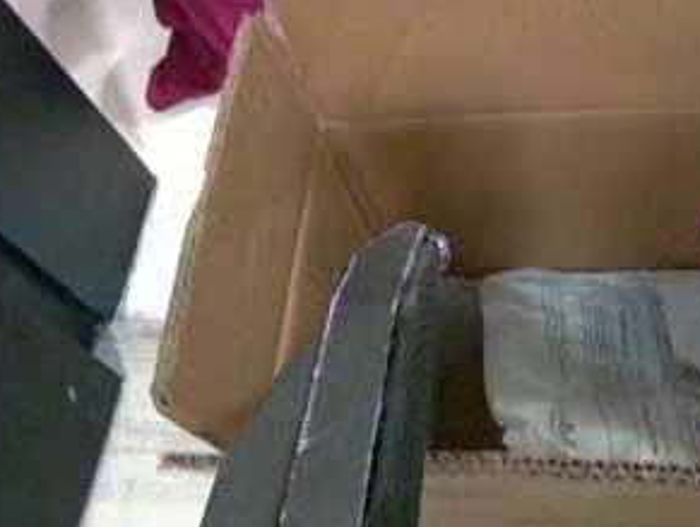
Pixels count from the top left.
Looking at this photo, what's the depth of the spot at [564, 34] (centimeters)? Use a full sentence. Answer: The spot at [564, 34] lies at roughly 39.4 centimeters from the camera.
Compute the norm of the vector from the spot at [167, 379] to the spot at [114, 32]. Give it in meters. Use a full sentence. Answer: From the spot at [167, 379] to the spot at [114, 32] it is 0.720 meters.
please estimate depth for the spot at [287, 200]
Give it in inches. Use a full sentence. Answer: In camera coordinates, the spot at [287, 200] has a depth of 17.1 inches.
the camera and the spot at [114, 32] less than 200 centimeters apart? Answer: Yes
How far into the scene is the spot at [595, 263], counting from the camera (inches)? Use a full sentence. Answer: The distance between the lens and the spot at [595, 263] is 22.5 inches.
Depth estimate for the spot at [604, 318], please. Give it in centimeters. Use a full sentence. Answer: The distance between the lens and the spot at [604, 318] is 56.2 centimeters.
